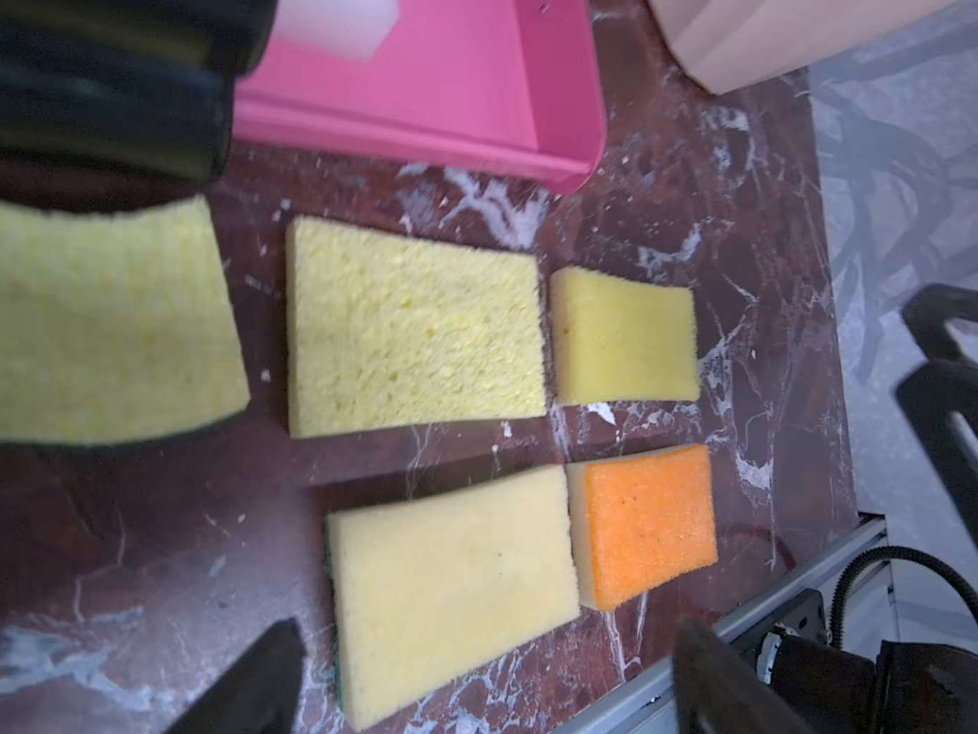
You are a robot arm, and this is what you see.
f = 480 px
Question: In the hand cam, gripper up or down to aim squarely at the yellow sponge at (x=412, y=317)?
Answer: up

Question: How far away from the fingertips is the orange sponge at (x=640, y=502), in m? Leave out the unit.
Answer: 0.200

Question: The yellow sponge at (x=412, y=317) is on the left or the right of the end effector?
Answer: left

